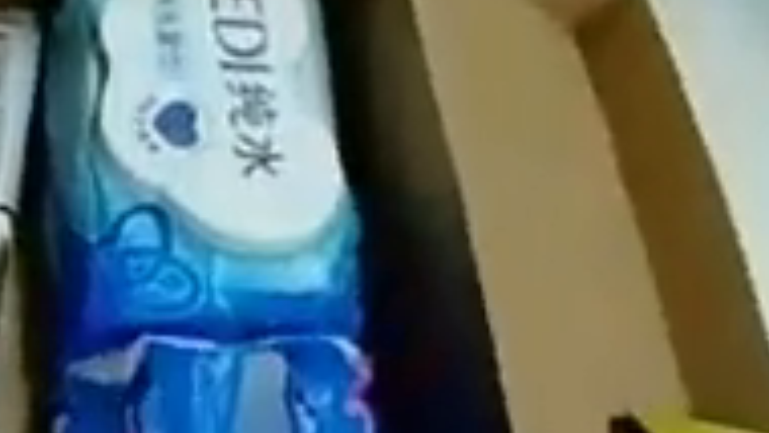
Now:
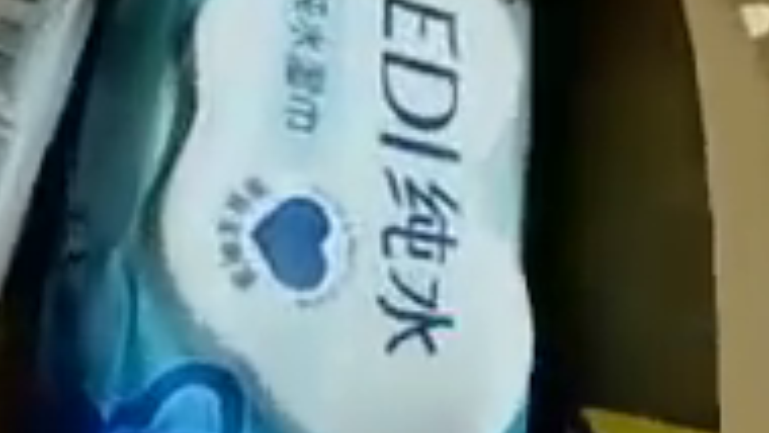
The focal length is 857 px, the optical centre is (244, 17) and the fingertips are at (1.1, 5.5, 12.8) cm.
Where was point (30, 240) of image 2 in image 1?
[29, 174]
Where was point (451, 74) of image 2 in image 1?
[259, 25]
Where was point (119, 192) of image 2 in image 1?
[73, 121]
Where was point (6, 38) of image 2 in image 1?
out of view
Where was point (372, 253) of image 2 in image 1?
[225, 125]
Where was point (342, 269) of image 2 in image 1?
[208, 134]
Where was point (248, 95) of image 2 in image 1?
[137, 55]
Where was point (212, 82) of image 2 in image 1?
[115, 53]
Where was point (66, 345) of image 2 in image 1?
[62, 217]
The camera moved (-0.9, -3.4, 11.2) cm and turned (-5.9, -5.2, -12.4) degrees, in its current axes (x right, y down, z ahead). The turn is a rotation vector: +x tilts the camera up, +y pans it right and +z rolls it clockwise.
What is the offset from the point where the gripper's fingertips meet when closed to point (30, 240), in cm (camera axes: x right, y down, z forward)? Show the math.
Same point in image 1: (29, 174)
Lens distortion: small
With the camera's turn undone = (29, 174) rotated by (5.9, 5.2, 12.4) degrees = (93, 43)
Disparity in y = 43 − 240 = -197 px
Pixels from centre = 43 − 17 = 26 px
Depth = (focal length × move down − pixels from centre × move ahead) ÷ disparity = (857 × (-3.4) − 26 × 11.2) ÷ (-197) = (-2913.8 − 291.2) ÷ (-197) = -3205 ÷ (-197) = 16.3 cm
Right of the camera ≈ -4.2 cm
Down from the camera ≈ 4.4 cm
Offset = (right, down, depth) − fingertips = (-4.2, 4.4, 16.3) − (1.1, 5.5, 12.8) = (-5.3, -1.1, 3.5) cm
Would the fingertips close on that exact spot? no
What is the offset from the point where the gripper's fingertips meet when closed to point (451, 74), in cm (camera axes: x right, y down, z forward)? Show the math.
Same point in image 1: (259, 25)
Lens distortion: small
With the camera's turn undone = (259, 25) rotated by (5.9, 5.2, 12.4) degrees = (344, -52)
Disparity in y = -52 − 74 = -126 px
Pixels from centre = -52 − 17 = -69 px
Depth = (focal length × move down − pixels from centre × move ahead) ÷ disparity = (857 × (-3.4) − (-69) × 11.2) ÷ (-126) = (-2913.8 − (-772.8)) ÷ (-126) = -2141 ÷ (-126) = 17.0 cm
Right of the camera = (x − centre x) × depth ÷ focal length = (451 − 244) × 17.0 ÷ 857 = 4.1 cm
Down from the camera = (y − centre y) × depth ÷ focal length = (74 − 17) × 17.0 ÷ 857 = 1.1 cm
Offset = (right, down, depth) − fingertips = (4.1, 1.1, 17.0) − (1.1, 5.5, 12.8) = (3.0, -4.4, 4.2) cm
Would the fingertips close on that exact spot? no
